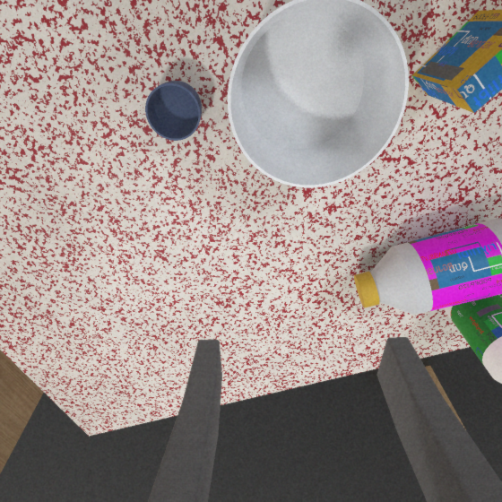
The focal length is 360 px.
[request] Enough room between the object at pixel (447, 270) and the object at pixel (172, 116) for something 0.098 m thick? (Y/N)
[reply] Y
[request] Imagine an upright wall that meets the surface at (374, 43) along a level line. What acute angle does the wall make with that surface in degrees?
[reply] approximately 7°
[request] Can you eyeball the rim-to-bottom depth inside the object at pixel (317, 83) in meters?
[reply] approximately 0.057 m
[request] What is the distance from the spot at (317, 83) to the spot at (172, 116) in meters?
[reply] approximately 0.105 m
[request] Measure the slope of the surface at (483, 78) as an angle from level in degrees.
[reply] approximately 0°
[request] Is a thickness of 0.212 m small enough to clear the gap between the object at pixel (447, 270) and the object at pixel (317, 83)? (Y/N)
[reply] N
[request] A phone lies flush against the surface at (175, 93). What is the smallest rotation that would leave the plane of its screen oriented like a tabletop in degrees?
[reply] approximately 0°
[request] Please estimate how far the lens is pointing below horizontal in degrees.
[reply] approximately 58°
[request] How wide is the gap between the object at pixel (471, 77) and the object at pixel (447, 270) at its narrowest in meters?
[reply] approximately 0.108 m
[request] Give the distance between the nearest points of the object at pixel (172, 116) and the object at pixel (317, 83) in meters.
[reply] approximately 0.024 m
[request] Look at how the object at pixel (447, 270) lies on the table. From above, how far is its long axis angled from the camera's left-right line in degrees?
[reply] approximately 18°
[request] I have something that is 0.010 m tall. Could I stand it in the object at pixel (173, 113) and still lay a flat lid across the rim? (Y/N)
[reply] Y
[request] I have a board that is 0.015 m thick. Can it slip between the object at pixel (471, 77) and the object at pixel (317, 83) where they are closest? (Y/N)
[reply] Y
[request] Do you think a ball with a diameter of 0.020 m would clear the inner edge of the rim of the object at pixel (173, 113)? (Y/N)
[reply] Y
